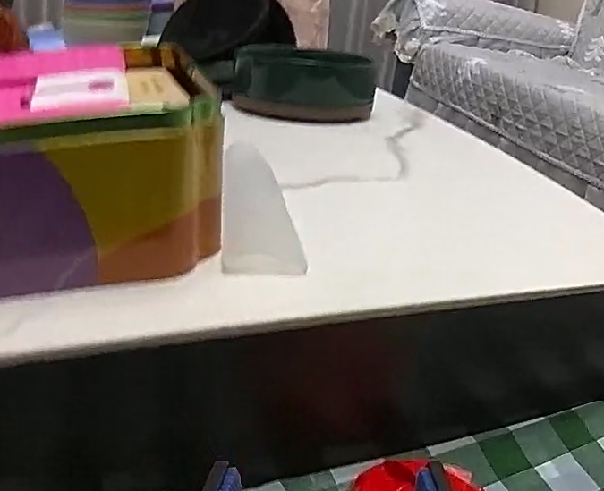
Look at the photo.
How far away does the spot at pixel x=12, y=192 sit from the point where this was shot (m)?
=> 0.189
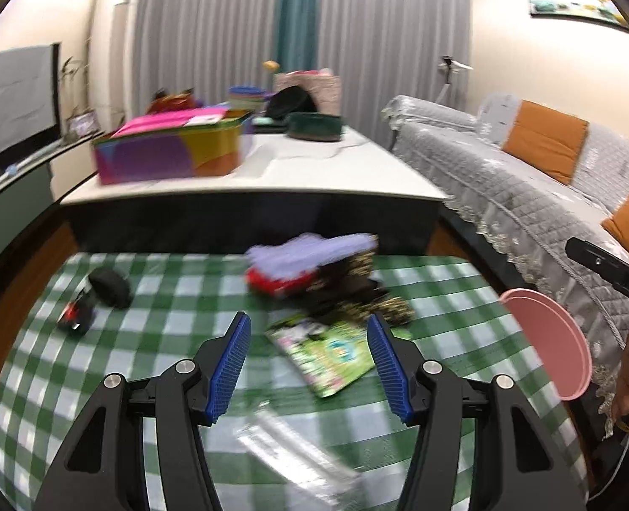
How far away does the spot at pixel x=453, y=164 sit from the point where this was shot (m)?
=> 0.982
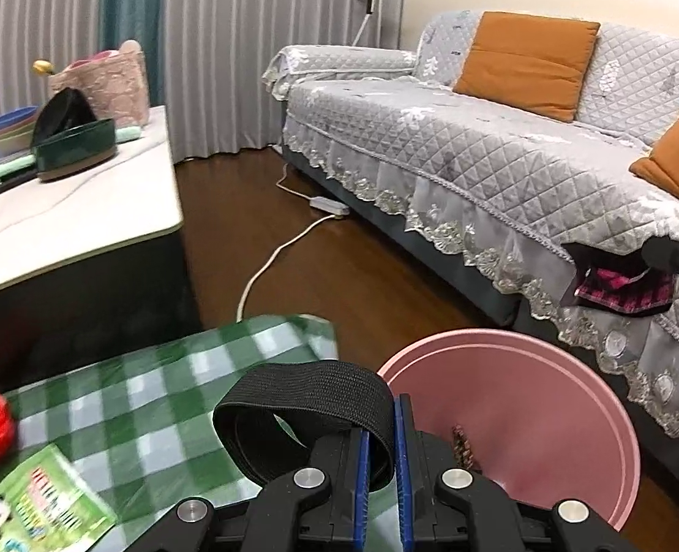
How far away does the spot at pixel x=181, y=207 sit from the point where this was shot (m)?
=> 1.370
